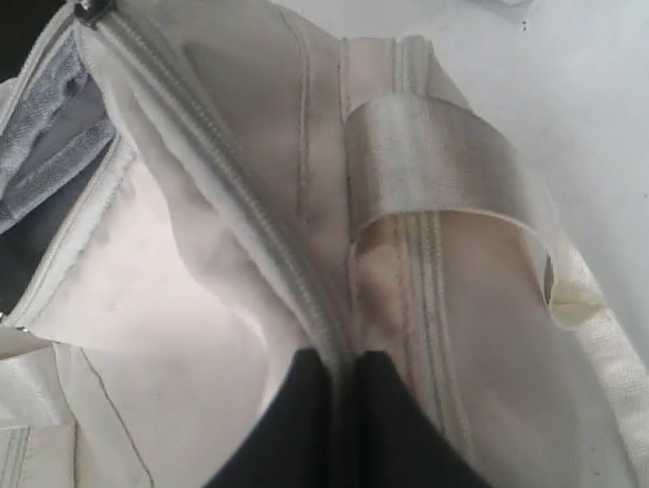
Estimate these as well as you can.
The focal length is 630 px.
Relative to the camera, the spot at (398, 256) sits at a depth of 14.0 centimeters.
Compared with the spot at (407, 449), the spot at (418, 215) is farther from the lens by 6.2 centimeters.
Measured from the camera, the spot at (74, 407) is 32.3 centimeters away.
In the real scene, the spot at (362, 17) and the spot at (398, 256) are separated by 29.3 centimeters, point to point.
